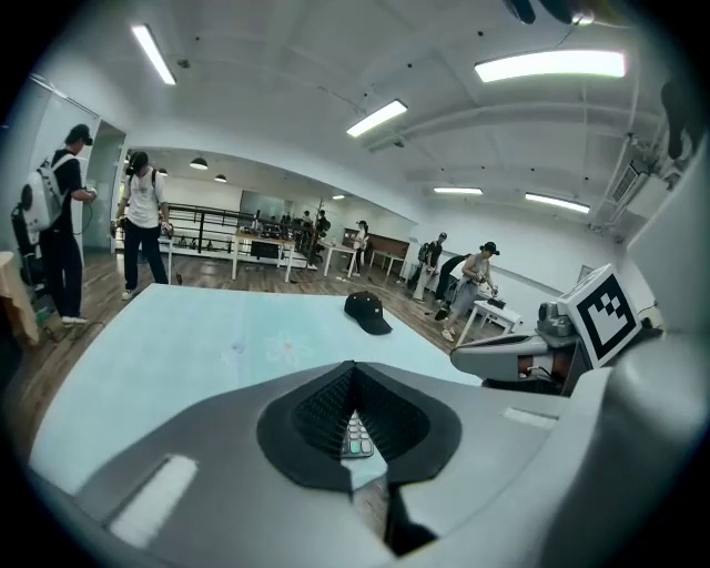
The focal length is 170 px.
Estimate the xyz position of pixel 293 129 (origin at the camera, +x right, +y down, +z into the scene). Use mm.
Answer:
(-1252, -3115, 2628)

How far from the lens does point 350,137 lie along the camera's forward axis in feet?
10.527

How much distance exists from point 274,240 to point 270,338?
7.605ft

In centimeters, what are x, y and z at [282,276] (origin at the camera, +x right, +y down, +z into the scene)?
(-137.5, -6.8, 304.8)

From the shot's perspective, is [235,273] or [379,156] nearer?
[235,273]

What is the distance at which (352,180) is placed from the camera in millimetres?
3750

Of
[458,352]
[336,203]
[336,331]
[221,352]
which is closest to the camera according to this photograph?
[458,352]

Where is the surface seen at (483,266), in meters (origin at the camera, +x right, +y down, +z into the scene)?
(1.946, -0.205, 2.161)

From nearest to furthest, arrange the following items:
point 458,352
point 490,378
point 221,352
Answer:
point 490,378 → point 458,352 → point 221,352

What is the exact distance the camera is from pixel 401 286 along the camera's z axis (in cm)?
478.2

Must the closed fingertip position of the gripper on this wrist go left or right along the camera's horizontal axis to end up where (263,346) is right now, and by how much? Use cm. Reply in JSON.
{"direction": "left", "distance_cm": 27.2}

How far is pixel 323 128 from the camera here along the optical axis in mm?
2892

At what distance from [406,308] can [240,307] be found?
3.051 metres

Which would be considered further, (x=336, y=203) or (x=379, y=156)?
(x=336, y=203)

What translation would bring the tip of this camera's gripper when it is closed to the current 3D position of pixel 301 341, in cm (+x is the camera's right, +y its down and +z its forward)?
(-18.0, 14.4, 40.0)

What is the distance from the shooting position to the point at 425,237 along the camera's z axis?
5208mm

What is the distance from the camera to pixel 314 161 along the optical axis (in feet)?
10.332

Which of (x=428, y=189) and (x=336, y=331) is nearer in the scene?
(x=336, y=331)

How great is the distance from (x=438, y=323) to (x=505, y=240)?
2929mm

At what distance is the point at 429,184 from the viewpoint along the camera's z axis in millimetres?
4443

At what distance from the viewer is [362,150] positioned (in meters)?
3.556

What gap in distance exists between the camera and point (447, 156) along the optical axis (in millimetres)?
2894

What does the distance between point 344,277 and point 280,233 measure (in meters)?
1.983

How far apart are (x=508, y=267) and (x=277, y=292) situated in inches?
200.97

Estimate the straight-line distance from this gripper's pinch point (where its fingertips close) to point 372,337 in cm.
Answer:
55.9

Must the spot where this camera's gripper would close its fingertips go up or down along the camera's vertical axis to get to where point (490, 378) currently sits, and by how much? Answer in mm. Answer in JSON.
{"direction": "down", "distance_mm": 40}

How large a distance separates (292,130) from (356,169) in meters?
1.734
